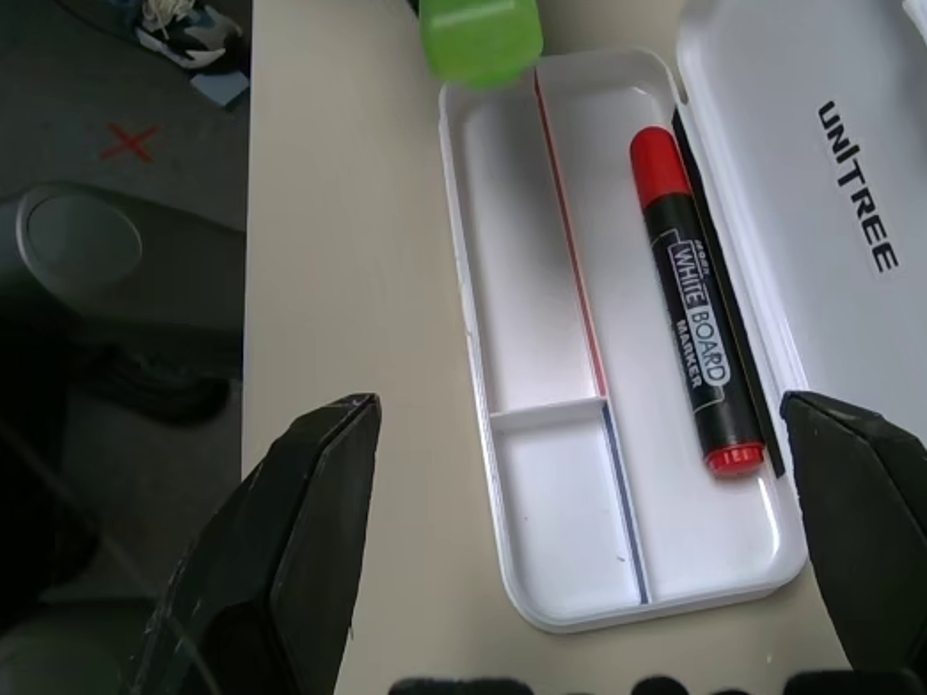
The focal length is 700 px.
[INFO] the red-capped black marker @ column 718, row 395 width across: 1.6 centimeters
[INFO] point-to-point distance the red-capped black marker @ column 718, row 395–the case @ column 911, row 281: 6.0 centimeters
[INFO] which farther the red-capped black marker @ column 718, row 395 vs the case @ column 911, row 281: The red-capped black marker
